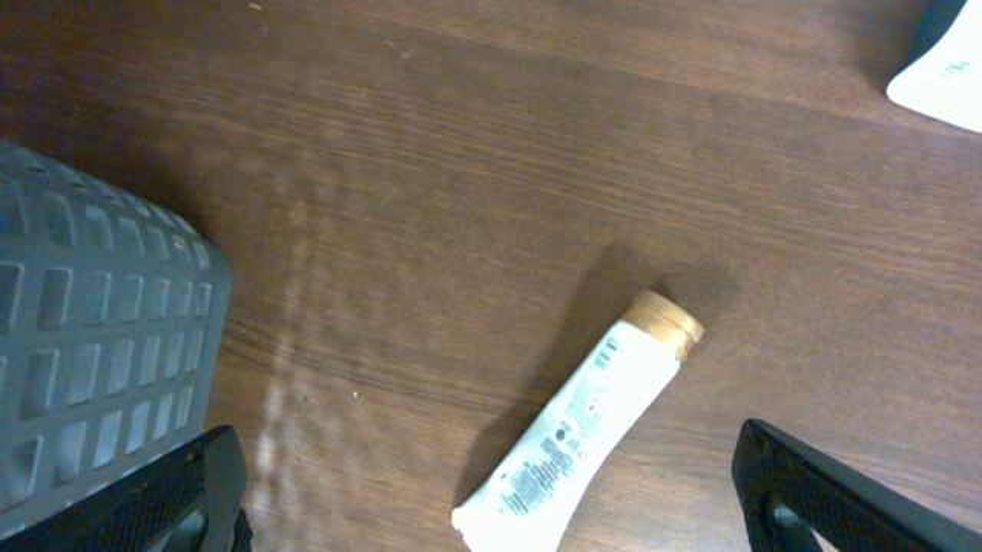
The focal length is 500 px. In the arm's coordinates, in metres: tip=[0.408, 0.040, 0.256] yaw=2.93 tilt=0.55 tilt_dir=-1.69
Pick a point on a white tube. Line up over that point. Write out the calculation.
White tube: pixel (513, 515)
Spot straight below the gripper: (512, 358)
Error right in the picture ≈ 0.001 m
Error up in the picture ≈ -0.097 m
Picture right, in the arm's axes = (cos(yaw), sin(yaw)) = (cos(2.93), sin(2.93)) = (-0.978, 0.210)
Picture up, in the arm's axes = (-sin(yaw), cos(yaw)) = (-0.210, -0.978)
Move = error right * picture right + error up * picture up = 0.001 * (-0.978, 0.210) + (-0.097) * (-0.210, -0.978) = (0.019, 0.095) m
Goal = tip + move = (0.408, 0.040) + (0.019, 0.095) = (0.427, 0.135) m
Length of the move = sqrt(0.019^2 + 0.095^2) = 0.097 m
Lined up before the move (within 0.02 m)? 0.097 >= 0.02, so no
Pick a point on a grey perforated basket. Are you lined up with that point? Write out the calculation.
Grey perforated basket: pixel (114, 276)
Spot straight below the gripper: (512, 358)
Error right in the picture ≈ -0.188 m
Error up in the picture ≈ 0.046 m
Picture right, in the arm's axes = (cos(yaw), sin(yaw)) = (cos(2.93), sin(2.93)) = (-0.978, 0.210)
Picture up, in the arm's axes = (-sin(yaw), cos(yaw)) = (-0.210, -0.978)
Move = error right * picture right + error up * picture up = -0.188 * (-0.978, 0.210) + 0.046 * (-0.210, -0.978) = (0.174, -0.084) m
Goal = tip + move = (0.408, 0.040) + (0.174, -0.084) = (0.582, -0.044) m
Length of the move = sqrt(0.174^2 + (-0.084)^2) = 0.193 m
Lined up (within 0.02 m)? 0.193 >= 0.02, so no
